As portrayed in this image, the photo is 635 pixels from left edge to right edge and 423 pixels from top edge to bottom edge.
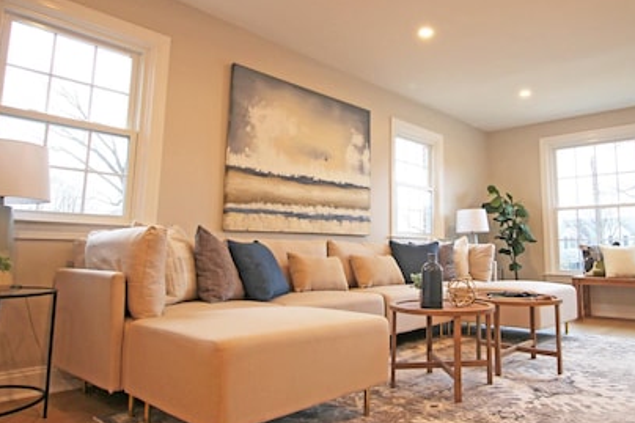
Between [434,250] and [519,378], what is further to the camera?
[434,250]

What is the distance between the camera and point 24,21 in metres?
2.88

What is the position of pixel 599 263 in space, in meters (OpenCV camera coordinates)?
(3.35, 0.61, 5.20)

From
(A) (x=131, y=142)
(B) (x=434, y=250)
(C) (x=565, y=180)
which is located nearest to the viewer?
(A) (x=131, y=142)

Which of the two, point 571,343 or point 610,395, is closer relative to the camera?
point 610,395

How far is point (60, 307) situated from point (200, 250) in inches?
29.5

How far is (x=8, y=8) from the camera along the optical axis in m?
2.80

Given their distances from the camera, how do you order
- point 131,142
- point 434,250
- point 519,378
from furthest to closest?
point 434,250 > point 131,142 > point 519,378

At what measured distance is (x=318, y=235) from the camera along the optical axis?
4269 mm

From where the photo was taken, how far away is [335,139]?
4416 millimetres

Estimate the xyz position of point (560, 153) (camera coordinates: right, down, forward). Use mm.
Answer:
(3352, -802, 6054)

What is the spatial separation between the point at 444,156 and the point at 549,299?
10.5 ft

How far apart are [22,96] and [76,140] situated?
35 centimetres

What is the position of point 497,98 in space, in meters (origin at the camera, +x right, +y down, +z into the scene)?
(2.13, -1.33, 5.23)

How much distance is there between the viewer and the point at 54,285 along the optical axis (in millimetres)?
2763

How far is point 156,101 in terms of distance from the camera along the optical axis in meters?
3.27

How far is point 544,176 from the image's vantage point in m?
6.08

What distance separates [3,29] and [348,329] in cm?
251

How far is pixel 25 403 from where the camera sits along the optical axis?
2574 mm

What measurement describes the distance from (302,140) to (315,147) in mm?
153

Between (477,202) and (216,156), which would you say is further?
(477,202)

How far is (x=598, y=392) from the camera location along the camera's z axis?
7.85 ft

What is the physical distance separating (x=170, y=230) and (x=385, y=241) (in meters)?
2.47
